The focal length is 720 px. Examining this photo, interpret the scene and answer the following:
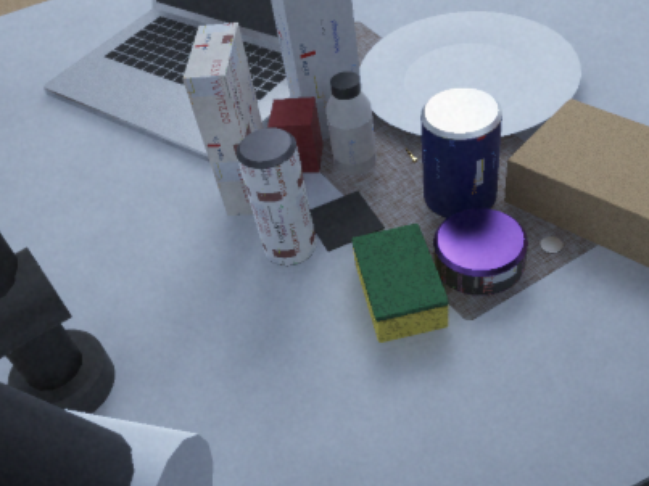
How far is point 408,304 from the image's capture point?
2.002ft

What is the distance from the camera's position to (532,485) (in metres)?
0.527

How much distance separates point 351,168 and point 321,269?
0.137 metres

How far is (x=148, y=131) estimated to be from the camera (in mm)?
875

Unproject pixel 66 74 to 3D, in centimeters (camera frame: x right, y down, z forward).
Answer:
(-34.5, -22.5, 98.4)

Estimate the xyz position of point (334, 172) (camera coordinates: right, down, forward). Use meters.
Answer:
(0.011, -0.077, 0.796)

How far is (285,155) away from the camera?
0.619m

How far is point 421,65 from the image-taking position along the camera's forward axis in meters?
0.906

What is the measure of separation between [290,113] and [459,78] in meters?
0.234

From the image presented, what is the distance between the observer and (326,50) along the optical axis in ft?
2.493

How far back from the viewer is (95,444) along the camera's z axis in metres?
0.346

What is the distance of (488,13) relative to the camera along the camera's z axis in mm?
945

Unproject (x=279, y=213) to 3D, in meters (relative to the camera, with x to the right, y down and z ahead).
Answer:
(-0.041, -0.027, 0.654)

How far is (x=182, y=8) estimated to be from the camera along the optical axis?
41.16 inches
